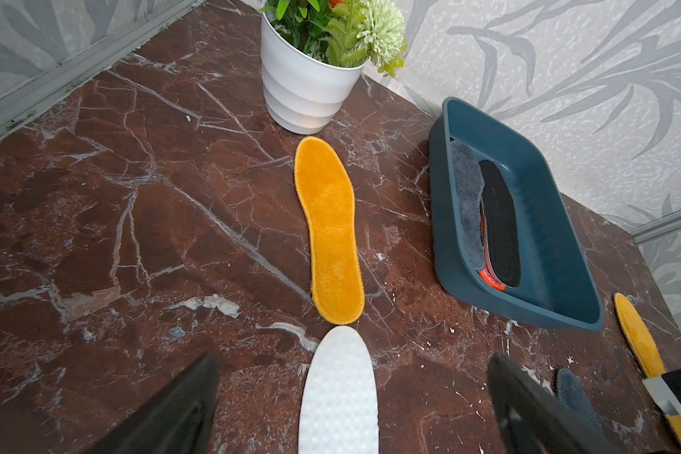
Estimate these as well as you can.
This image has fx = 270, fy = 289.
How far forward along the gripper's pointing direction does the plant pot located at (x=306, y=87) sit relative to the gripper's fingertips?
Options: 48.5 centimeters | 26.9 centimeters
26.9 centimeters
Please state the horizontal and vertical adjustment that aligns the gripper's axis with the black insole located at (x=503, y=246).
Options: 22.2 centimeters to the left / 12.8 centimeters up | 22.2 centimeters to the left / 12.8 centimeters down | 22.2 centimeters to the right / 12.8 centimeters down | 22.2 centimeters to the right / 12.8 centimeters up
22.2 centimeters to the right / 12.8 centimeters down
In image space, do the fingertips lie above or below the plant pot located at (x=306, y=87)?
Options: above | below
below
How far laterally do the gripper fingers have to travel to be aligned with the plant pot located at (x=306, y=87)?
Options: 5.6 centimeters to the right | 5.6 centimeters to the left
5.6 centimeters to the left
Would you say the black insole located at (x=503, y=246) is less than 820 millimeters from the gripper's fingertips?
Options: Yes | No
Yes
